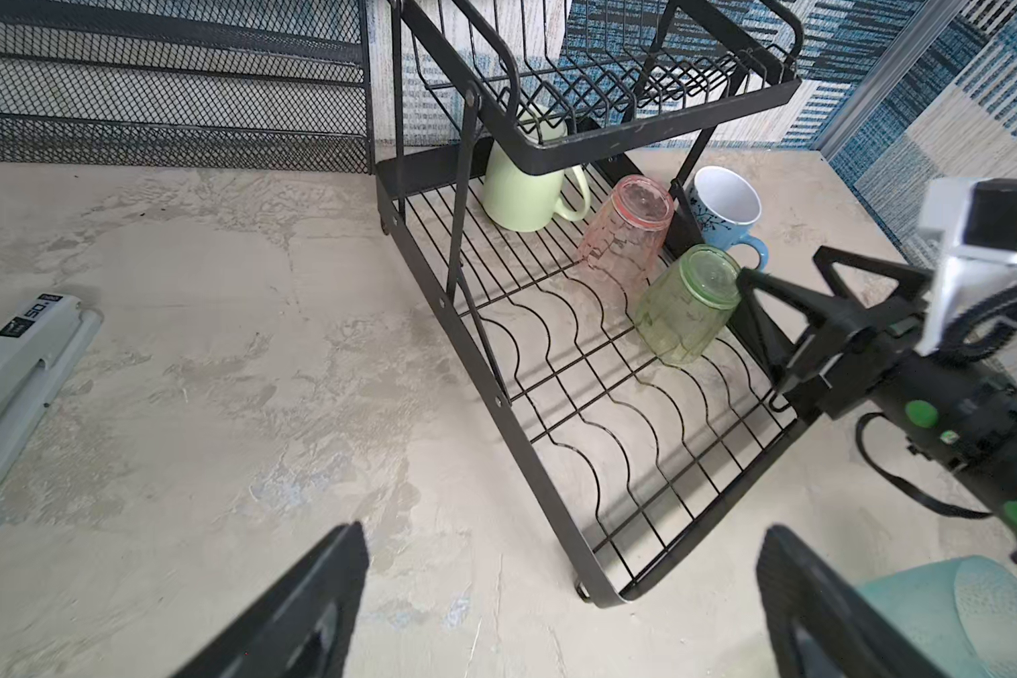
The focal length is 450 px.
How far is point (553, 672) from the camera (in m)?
0.31
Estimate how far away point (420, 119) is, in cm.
54.6
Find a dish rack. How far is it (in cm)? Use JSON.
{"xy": [552, 33], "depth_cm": 52.5}
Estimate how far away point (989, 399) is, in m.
0.25
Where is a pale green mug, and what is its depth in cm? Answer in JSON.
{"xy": [520, 198], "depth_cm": 45.6}
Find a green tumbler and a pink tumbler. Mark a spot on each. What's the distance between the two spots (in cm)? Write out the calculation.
Green tumbler: pixel (686, 307), depth: about 40.8 cm
Pink tumbler: pixel (623, 237), depth: about 44.3 cm
Difference across the image: about 8.3 cm
Depth difference = 44.3 - 40.8 = 3.5 cm
Total distance = sqrt(difference across the image^2 + depth difference^2) = sqrt(8.3^2 + 3.5^2) = 9.0 cm
